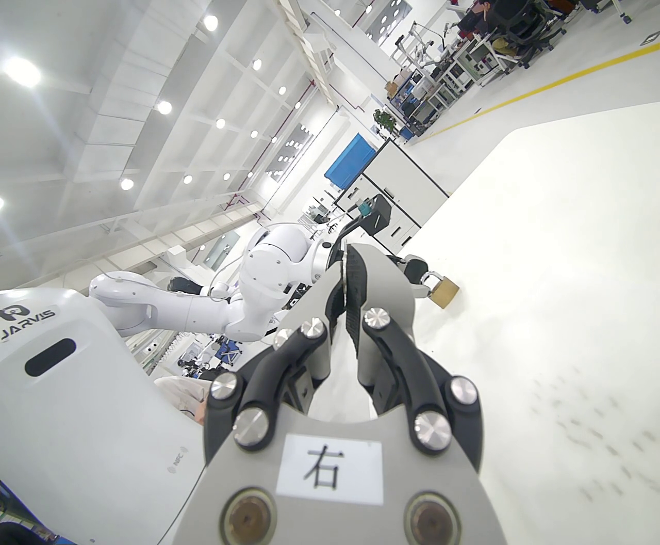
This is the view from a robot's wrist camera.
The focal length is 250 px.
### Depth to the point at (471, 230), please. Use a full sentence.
From the look of it, the point at (471, 230) is 1.5 feet from the camera.

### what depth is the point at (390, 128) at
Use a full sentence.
From the viewpoint of this photo, the point at (390, 128) is 19.4 feet away.

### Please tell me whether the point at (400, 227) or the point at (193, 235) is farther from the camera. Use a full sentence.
For the point at (400, 227) versus the point at (193, 235), the deeper object is the point at (193, 235).

